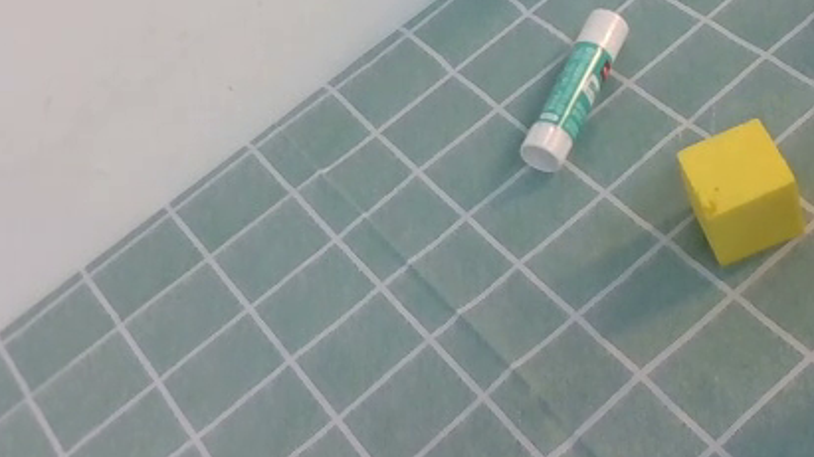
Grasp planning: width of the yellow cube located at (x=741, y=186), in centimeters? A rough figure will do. 4
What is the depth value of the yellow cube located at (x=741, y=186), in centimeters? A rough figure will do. 44
